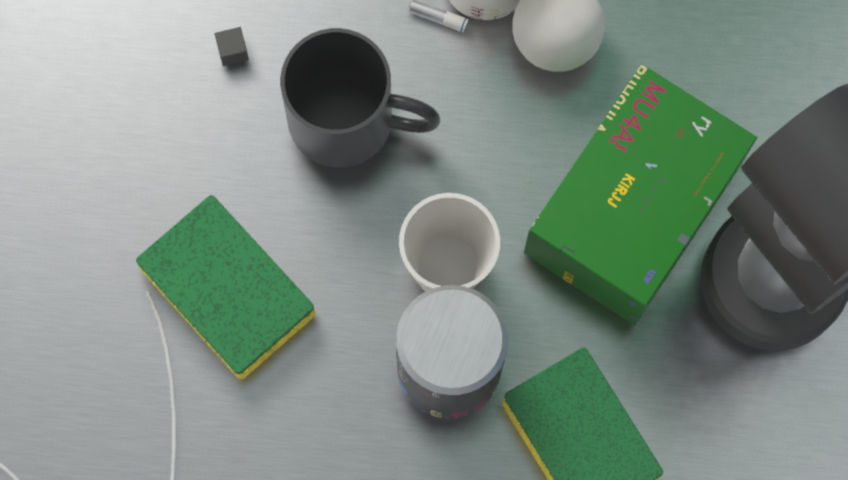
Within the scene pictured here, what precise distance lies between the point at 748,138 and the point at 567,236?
14.6cm

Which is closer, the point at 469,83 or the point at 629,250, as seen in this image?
the point at 629,250

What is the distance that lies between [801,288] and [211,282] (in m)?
0.42

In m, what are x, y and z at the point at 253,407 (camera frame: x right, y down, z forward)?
(-0.121, 0.119, 1.458)

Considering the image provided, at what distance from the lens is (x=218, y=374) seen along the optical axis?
146.3 centimetres

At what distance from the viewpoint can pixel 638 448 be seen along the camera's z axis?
4.654ft

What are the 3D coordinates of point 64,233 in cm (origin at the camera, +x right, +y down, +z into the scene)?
(-25.9, -0.5, 148.7)

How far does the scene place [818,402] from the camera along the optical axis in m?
1.46

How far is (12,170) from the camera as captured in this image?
149.8cm

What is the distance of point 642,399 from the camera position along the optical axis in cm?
146.2

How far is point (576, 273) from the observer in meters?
1.44

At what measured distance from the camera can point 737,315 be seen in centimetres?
144.1

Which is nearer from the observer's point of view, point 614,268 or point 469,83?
point 614,268

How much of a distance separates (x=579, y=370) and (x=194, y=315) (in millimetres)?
272

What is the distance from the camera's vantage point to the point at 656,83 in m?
1.44

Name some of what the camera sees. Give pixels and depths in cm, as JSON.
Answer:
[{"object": "sponge", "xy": [226, 286], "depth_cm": 145.1}, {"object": "can", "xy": [450, 350], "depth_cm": 135.7}]

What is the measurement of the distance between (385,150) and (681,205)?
225mm
